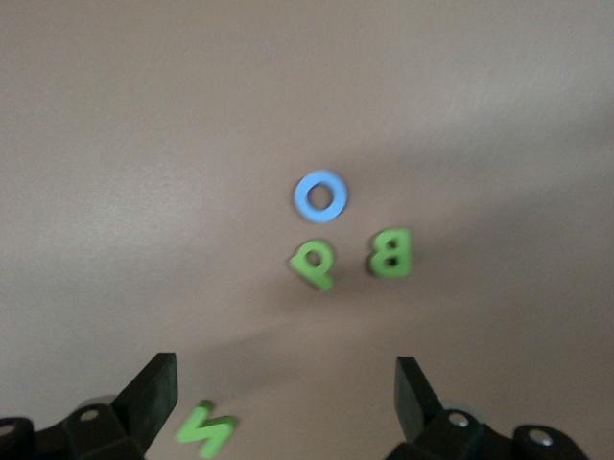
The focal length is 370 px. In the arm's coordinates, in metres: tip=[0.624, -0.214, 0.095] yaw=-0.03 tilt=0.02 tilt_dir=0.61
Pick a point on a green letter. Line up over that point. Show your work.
Green letter: at (314, 272)
Spot straight below the gripper: (293, 311)
Offset right in the picture: about 0.015 m
Offset up in the picture: about 0.028 m
Picture right, in the arm's axes = (cos(yaw), sin(yaw)) = (cos(-0.03), sin(-0.03)) = (1.000, -0.030)
Picture up, in the arm's axes = (-sin(yaw), cos(yaw)) = (0.030, 1.000)
Move = offset right * picture right + offset up * picture up = 0.015 * (1.000, -0.030) + 0.028 * (0.030, 1.000) = (0.016, 0.028) m
Target = tip + move = (0.624, -0.214) + (0.016, 0.028) = (0.640, -0.186) m
Length of the move = sqrt(0.016^2 + 0.028^2) = 0.032 m
Lined up before moving (within 0.02 m)? 0.032 >= 0.02, so no
